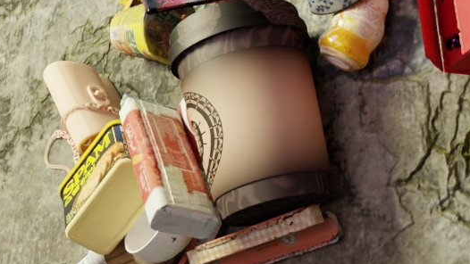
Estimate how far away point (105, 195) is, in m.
1.00
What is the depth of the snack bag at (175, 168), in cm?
96.7
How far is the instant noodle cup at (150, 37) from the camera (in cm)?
115.6
